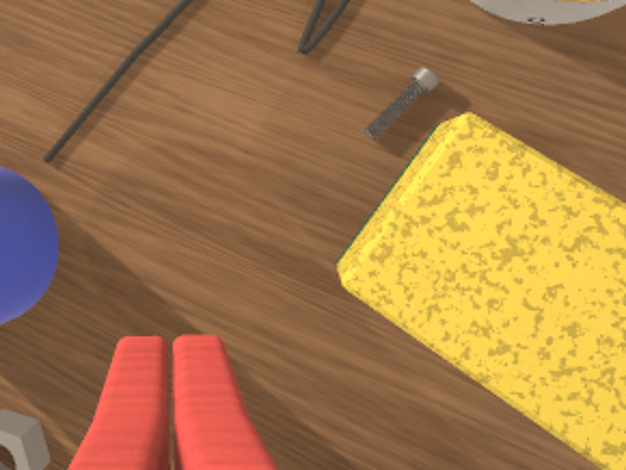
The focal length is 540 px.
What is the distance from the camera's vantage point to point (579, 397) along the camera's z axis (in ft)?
0.65

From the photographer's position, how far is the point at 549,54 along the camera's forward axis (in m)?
0.22

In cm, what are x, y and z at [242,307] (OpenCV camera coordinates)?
(-3.2, 2.9, 23.2)

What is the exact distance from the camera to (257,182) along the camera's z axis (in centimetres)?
22.6

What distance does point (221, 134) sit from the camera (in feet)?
0.73

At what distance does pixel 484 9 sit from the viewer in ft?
0.71

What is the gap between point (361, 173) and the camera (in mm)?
227

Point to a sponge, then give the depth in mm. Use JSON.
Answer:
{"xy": [566, 300], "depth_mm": 194}

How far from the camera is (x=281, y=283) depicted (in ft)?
0.76

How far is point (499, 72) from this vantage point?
22.4 cm

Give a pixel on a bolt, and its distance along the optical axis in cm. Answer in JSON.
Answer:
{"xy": [402, 100], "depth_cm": 21.7}
